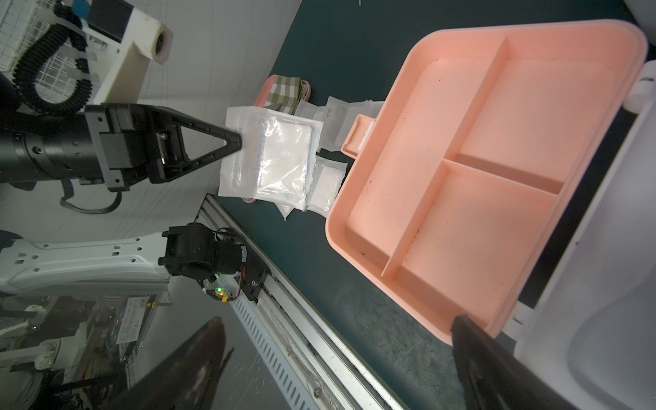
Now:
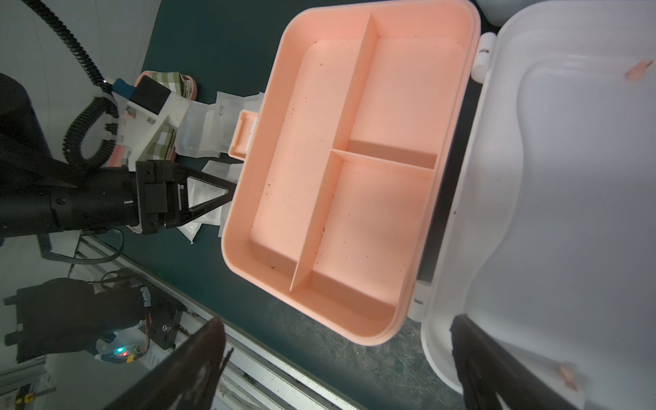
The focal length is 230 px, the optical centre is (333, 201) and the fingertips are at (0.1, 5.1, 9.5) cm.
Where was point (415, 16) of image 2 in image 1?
[560, 39]
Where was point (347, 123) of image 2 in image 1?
[461, 137]
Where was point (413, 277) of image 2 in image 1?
[514, 296]
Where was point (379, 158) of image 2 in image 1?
[495, 174]
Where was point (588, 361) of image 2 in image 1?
out of view
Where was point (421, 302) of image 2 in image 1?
[521, 323]
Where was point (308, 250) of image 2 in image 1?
[402, 246]
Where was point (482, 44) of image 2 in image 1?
[645, 72]
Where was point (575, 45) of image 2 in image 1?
out of view
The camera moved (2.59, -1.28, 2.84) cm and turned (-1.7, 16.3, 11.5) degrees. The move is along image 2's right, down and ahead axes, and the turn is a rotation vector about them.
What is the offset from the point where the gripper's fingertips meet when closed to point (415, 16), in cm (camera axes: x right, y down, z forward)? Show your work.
In image 1: (560, 39)
Lens distortion: small, but non-square pixels can throw off triangulation
Estimated depth ≈ 17.1 cm
Right of the camera ≈ 6.1 cm
Down from the camera ≈ -12.8 cm
Offset = (right, down, depth) - fingertips = (6.1, -12.8, 17.1) - (0.1, 5.1, 9.5) = (6.0, -17.9, 7.6) cm
Is that point where the fingertips would close? no
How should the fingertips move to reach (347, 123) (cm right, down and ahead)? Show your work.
In image 1: (461, 137)
Lens distortion: small
With the camera's turn undone = (461, 137) rotated by (1.7, -16.3, -11.5) degrees = (372, 120)
Parallax in x = 372 - 347 = 25 px
Pixels from centre = 372 - 333 = 39 px
Depth = (focal length * move right - pixels from centre * move ahead) / parallax = (230 * 2.59 - 39 * 2.84) / 25 = (595.7 - 110.76) / 25 = 484.94 / 25 = 19.4 cm
Right of the camera ≈ 1.2 cm
Down from the camera ≈ -6.1 cm
Offset = (right, down, depth) - fingertips = (1.2, -6.1, 19.4) - (0.1, 5.1, 9.5) = (1.1, -11.2, 9.9) cm
Is that point where the fingertips would close? no
